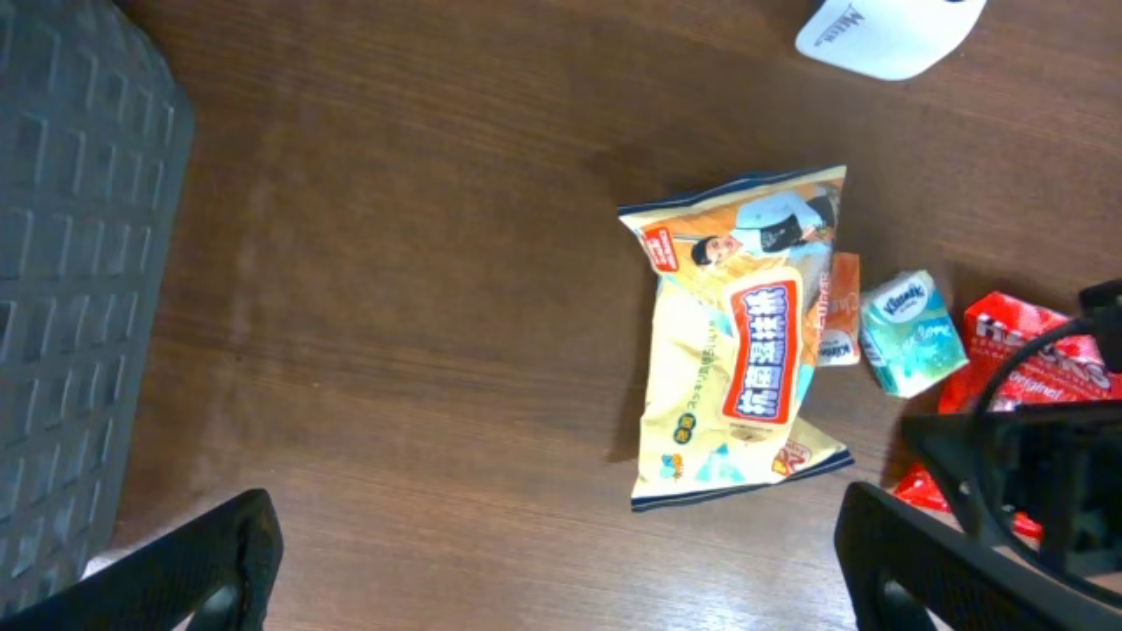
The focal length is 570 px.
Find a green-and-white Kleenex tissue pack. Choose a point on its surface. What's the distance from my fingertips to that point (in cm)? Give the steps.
Where the fingertips would meet: pixel (558, 518), depth ~ 9.5 cm
Green-and-white Kleenex tissue pack: pixel (908, 335), depth ~ 38.0 cm
Ahead = object depth - fingertip depth = 38.0 - 9.5 = 28.5 cm
Right of the fingertips ~ 23.3 cm
Down from the fingertips ~ -2.1 cm
Total distance = sqrt(ahead**2 + right**2 + down**2) = sqrt(28.5**2 + 23.3**2 + (-2.1)**2) = 36.9 cm
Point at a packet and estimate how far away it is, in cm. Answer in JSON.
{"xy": [707, 461], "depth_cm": 34.1}
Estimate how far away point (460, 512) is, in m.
0.387
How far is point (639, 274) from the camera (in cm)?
39.0
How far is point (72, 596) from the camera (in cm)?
6.1
